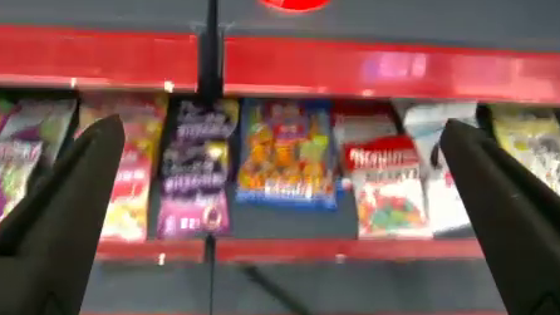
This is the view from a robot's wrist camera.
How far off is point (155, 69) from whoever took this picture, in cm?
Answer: 25.6 centimeters.
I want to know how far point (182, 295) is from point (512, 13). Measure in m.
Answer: 0.836 meters.
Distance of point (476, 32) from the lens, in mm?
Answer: 280 millimeters.
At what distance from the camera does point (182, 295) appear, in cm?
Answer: 91.2 centimeters.
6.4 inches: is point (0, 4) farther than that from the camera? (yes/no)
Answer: Yes.
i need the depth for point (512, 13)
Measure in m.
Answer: 0.297 meters.
